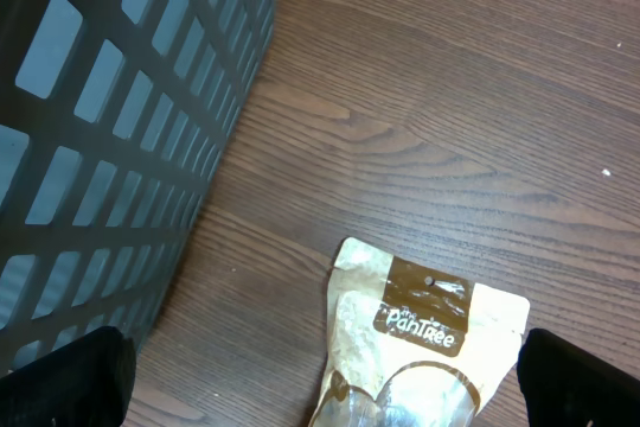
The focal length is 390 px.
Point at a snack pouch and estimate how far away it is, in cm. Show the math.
Location: (426, 327)
Edge pixels: (327, 331), (498, 383)
Size in pixels = sqrt((498 - 327)**2 + (383 - 331)**2) = 179 px
Physical size ~ 14.2 cm
Depth = focal length * physical size / size in pixels = 390 * 14.2 / 179 = 30.9 cm
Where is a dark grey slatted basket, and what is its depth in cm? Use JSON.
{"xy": [91, 89], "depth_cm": 12.3}
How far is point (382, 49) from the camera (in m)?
0.34
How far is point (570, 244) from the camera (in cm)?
31.9
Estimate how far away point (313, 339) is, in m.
0.32
